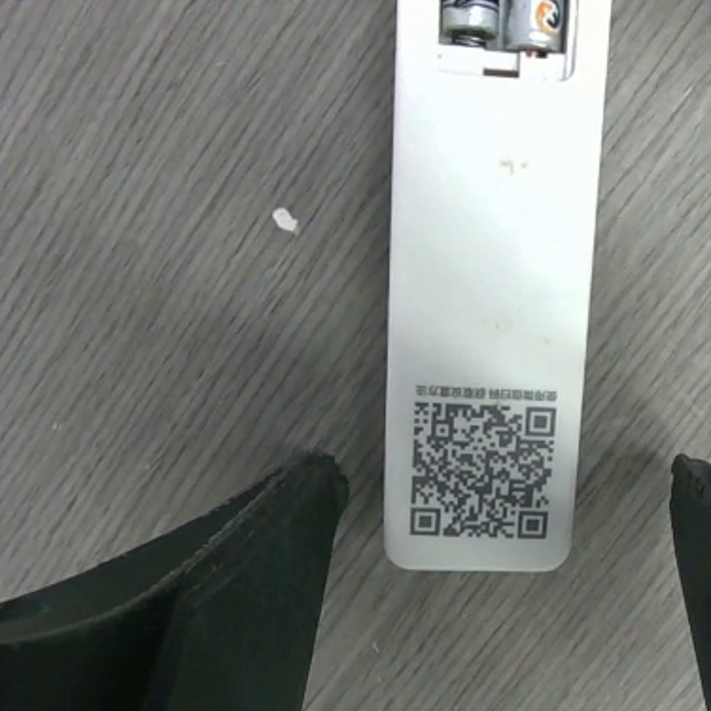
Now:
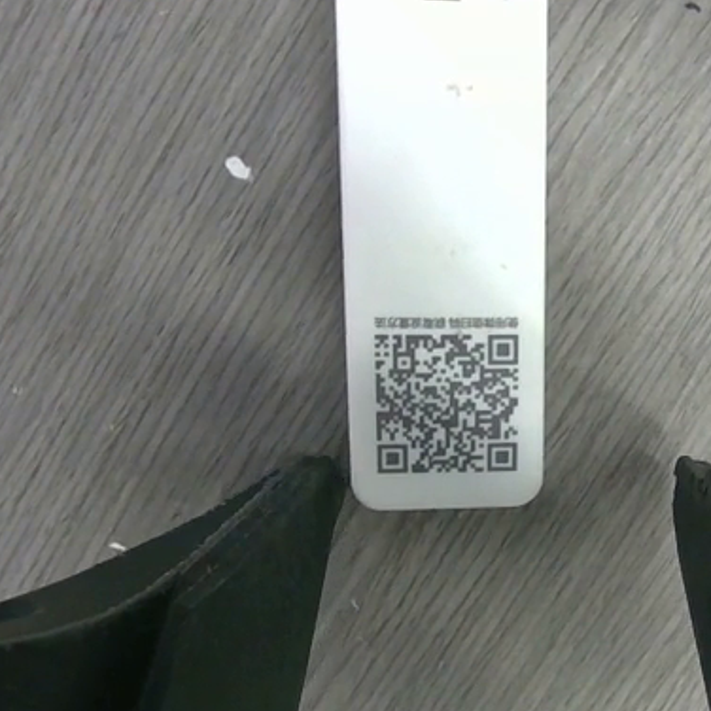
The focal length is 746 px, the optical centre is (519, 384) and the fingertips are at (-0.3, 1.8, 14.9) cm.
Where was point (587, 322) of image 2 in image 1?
[620, 386]
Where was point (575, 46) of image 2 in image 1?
[627, 115]
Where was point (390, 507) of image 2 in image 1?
[420, 567]
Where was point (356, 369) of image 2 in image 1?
[395, 434]
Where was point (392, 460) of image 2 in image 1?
[424, 523]
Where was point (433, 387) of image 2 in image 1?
[469, 455]
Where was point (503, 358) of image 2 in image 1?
[540, 430]
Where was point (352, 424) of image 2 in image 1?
[388, 487]
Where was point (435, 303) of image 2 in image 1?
[476, 374]
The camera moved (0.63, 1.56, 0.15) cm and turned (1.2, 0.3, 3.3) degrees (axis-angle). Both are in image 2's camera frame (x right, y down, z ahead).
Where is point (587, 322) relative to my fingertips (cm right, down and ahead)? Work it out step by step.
Same point in image 1: (620, 386)
Lens distortion: small
Without the rotation = (620, 386) rotated by (-1.2, -0.3, -3.3) degrees = (616, 396)
Parallax in y = 396 − 322 = 74 px
Pixels from centre = 396 − 384 = 12 px
Depth = (focal length × move down − pixels from centre × move ahead) / parallax = (746 × 1.56 − 12 × 0.15) / 74 = (1163.76 − 1.8) / 74 = 1161.96 / 74 = 15.7 cm
Right of the camera = (x − centre x) × depth / focal length = (587 − 519) × 15.7 / 746 = 1.4 cm
Down from the camera = (y − centre y) × depth / focal length = (322 − 384) × 15.7 / 746 = -1.3 cm
Offset = (right, down, depth) − fingertips = (1.4, -1.3, 15.7) − (-0.3, 1.8, 14.9) = (1.7, -3.1, 0.8) cm
Between the fingers? no
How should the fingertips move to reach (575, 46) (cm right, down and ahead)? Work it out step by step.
Same point in image 1: (627, 115)
Lens distortion: small
Without the rotation = (627, 115) rotated by (-1.2, -0.3, -3.3) degrees = (607, 127)
Parallax in y = 127 − 46 = 81 px
Pixels from centre = 127 − 384 = -257 px
Depth = (focal length × move down − pixels from centre × move ahead) / parallax = (746 × 1.56 − (-257) × 0.15) / 81 = (1163.76 − (-38.55)) / 81 = 1202.31 / 81 = 14.8 cm
Right of the camera = (x − centre x) × depth / focal length = (575 − 519) × 14.8 / 746 = 1.1 cm
Down from the camera = (y − centre y) × depth / focal length = (46 − 384) × 14.8 / 746 = -6.7 cm
Offset = (right, down, depth) − fingertips = (1.1, -6.7, 14.8) − (-0.3, 1.8, 14.9) = (1.4, -8.5, -0.1) cm
Between the fingers? no
